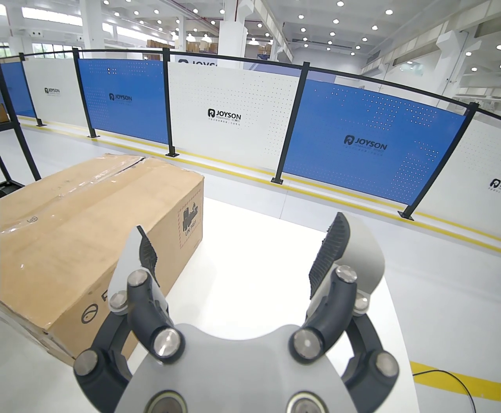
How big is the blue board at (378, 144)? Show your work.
True span ≈ 141.3 cm
Opposite edges: (295, 122), (439, 160)
Span in pixels = √((439 - 295)² + (160 - 122)²) = 149 px
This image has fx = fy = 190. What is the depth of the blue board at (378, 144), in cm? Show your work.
Distance from the camera = focal length · true span / span in pixels = 190 · 141.3 / 149 = 180.2 cm
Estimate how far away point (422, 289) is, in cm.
119.0
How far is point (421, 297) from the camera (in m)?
1.140
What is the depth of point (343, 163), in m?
1.987
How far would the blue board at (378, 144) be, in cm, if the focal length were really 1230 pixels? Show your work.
Distance from the camera = focal length · true span / span in pixels = 1230 · 141.3 / 149 = 1166.4 cm
